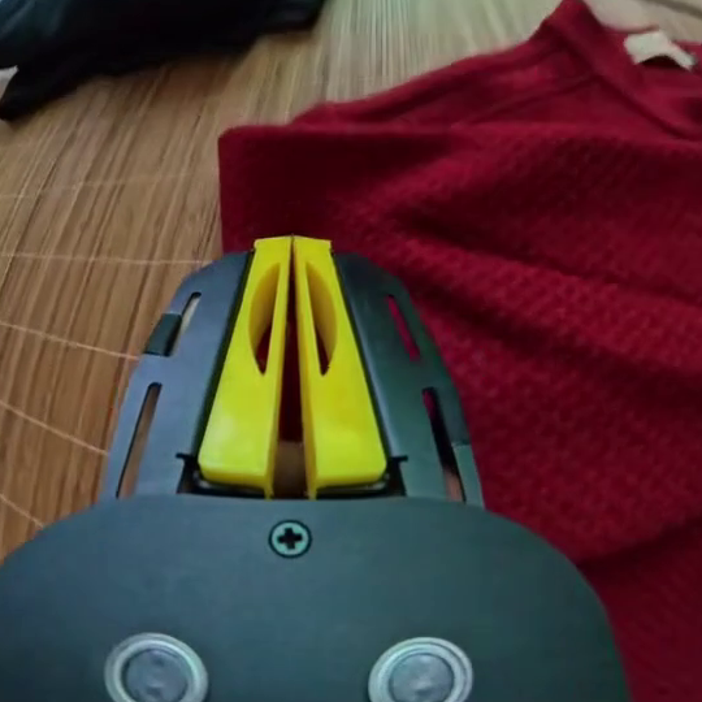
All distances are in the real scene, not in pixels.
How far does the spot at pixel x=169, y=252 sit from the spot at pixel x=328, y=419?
15.2 cm
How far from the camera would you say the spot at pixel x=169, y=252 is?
17.8 cm
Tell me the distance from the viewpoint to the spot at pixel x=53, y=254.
19.2 cm
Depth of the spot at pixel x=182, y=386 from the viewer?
7.5 cm
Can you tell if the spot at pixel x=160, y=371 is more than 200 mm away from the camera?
no
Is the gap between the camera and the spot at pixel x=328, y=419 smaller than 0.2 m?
yes
